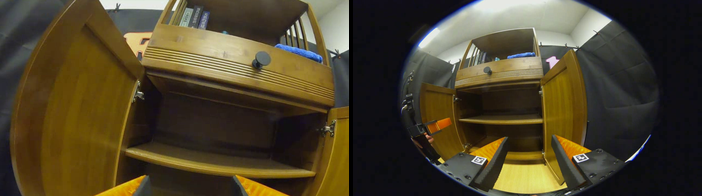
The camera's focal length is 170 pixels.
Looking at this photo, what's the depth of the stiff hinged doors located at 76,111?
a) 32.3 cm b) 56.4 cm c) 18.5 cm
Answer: c)
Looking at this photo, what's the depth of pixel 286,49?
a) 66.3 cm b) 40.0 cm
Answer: b)
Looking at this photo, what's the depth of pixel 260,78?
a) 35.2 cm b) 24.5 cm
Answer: a)
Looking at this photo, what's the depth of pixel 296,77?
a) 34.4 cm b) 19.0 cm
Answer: a)
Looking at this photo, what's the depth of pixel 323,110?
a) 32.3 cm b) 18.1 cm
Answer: a)
